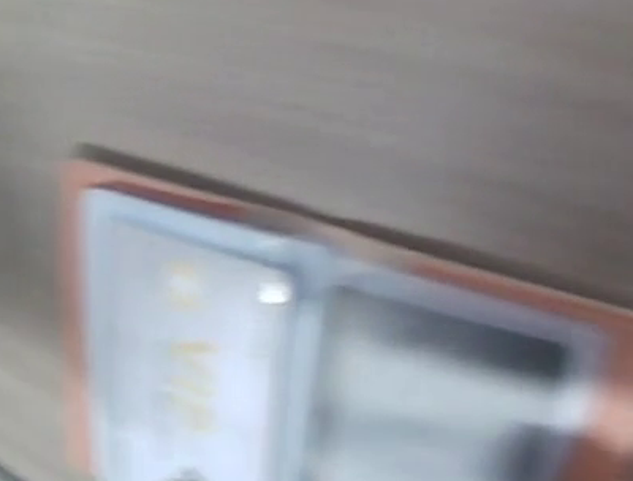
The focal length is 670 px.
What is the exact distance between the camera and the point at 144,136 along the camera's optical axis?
0.552ft

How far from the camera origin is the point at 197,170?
164mm

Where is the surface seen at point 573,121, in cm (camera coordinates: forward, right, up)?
(12.4, 5.0, 2.4)

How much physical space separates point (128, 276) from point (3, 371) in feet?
0.296

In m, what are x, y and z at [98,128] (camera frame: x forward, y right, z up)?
(0.175, -0.060, 0.030)

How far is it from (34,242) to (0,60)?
0.059m

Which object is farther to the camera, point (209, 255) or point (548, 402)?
point (209, 255)

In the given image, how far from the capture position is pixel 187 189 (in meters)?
0.166

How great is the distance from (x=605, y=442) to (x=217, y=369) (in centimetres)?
9.4

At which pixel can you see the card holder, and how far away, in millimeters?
(625, 377), 128 millimeters

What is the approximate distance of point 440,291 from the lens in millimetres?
141

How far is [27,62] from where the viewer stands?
7.16 inches

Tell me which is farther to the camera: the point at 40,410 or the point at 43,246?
the point at 40,410

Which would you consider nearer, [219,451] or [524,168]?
[524,168]

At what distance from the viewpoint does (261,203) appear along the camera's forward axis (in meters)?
0.158

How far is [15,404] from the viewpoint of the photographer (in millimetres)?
222

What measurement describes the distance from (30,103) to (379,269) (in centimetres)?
11.8

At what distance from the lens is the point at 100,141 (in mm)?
175
